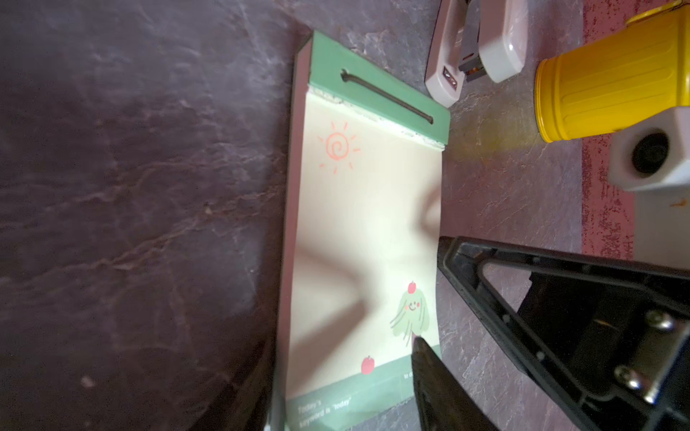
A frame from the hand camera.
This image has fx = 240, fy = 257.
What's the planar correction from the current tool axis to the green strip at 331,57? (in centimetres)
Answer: Move 0.4 cm to the left and 9.6 cm up.
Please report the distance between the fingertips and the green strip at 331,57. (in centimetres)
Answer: Close to 10.7 cm.
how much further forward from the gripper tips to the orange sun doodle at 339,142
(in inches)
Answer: 1.5 in in the pointing direction.
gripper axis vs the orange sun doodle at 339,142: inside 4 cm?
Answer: nope
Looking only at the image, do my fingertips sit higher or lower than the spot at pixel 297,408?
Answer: The fingertips are higher in the image.
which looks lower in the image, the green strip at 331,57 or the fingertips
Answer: In the image, the fingertips appear lower than the green strip at 331,57.
